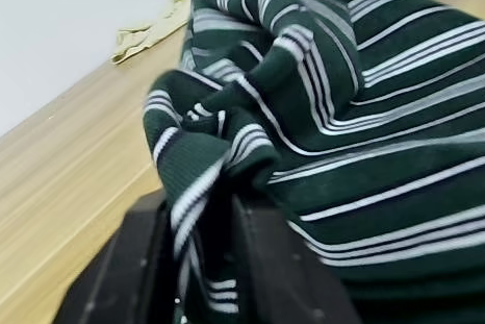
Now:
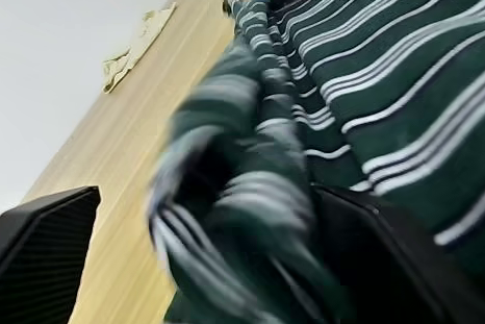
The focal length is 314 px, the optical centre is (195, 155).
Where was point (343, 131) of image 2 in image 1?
moved
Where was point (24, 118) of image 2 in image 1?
[33, 85]
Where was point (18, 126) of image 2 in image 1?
[24, 92]
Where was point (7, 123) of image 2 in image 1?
[14, 85]
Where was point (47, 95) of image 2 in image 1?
[64, 69]
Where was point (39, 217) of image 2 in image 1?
on the gripper
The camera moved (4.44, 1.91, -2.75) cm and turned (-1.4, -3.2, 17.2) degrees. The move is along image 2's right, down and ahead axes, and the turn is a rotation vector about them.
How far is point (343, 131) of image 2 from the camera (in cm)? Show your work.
Match in image 1: it moved, so can't triangulate
Depth by eye: about 11.1 cm
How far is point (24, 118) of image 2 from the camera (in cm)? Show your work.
Match in image 1: (33, 85)
Lens distortion: small
Without the rotation = (33, 85) rotated by (1.4, 3.2, -17.2) degrees = (40, 126)
Disparity in x = 40 - 24 = 16 px
Pixels from centre = 40 - 195 = -155 px
Depth = (focal length * move right - pixels from centre * move ahead) / disparity = (314 * 4.44 - (-155) * (-2.75)) / 16 = (1394.16 - 426.25) / 16 = 967.91 / 16 = 60.5 cm
